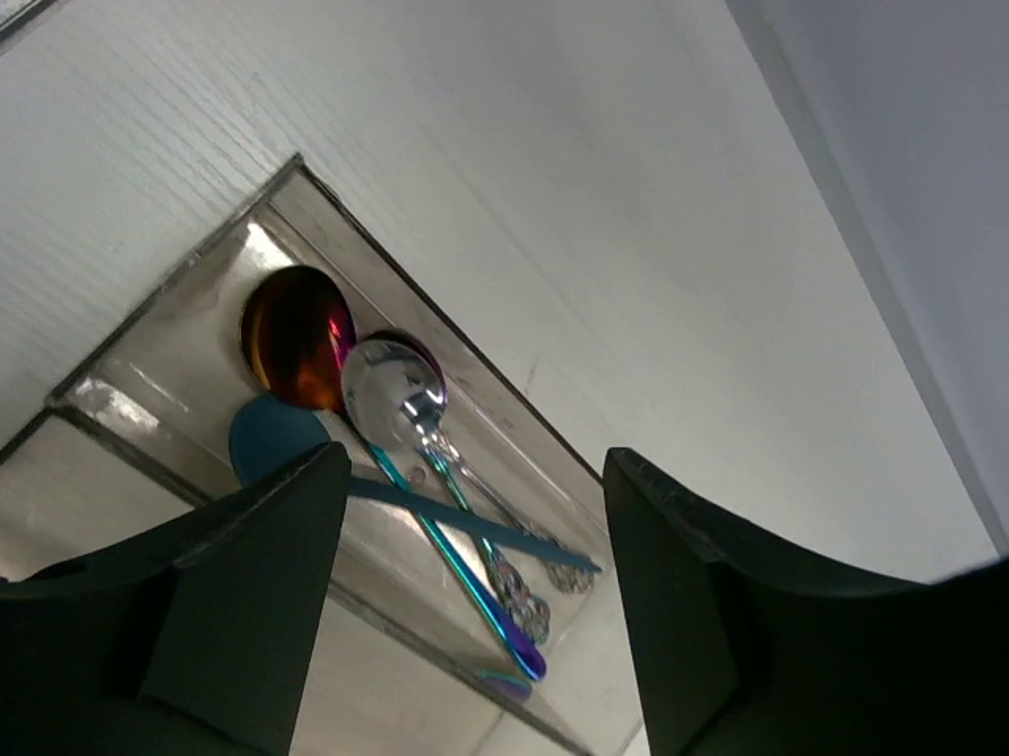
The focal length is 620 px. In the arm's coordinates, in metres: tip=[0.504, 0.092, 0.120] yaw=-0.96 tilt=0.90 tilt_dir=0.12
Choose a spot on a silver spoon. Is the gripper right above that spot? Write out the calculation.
Silver spoon: at (394, 392)
Spot straight below the gripper: (382, 418)
Error right in the picture ~ 0.004 m
Error up in the picture ~ 0.009 m
Picture right, in the arm's axes = (cos(yaw), sin(yaw)) = (cos(-0.96), sin(-0.96)) = (0.574, -0.819)
Picture up, in the arm's axes = (-sin(yaw), cos(yaw)) = (0.819, 0.574)
Move = error right * picture right + error up * picture up = 0.004 * (0.574, -0.819) + 0.009 * (0.819, 0.574) = (0.010, 0.002) m
New position = tip + move = (0.504, 0.092) + (0.010, 0.002) = (0.514, 0.094) m
Distance to move = sqrt(0.010**2 + 0.002**2) = 0.010 m
Lined up (within 0.02 m)? 0.010 < 0.02, so yes
